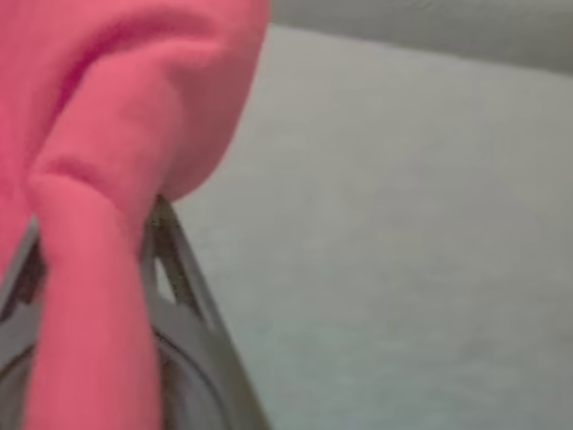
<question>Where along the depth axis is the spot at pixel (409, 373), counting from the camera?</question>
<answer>18.3 cm</answer>
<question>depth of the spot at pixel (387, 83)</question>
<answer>29.4 cm</answer>
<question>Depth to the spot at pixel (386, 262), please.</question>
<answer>20.9 cm</answer>
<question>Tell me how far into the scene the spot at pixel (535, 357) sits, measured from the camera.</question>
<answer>19.9 cm</answer>
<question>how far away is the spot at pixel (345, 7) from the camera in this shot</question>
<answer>44.4 cm</answer>
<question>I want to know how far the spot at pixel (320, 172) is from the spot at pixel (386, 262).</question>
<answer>3.8 cm</answer>
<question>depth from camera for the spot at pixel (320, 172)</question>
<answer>23.1 cm</answer>
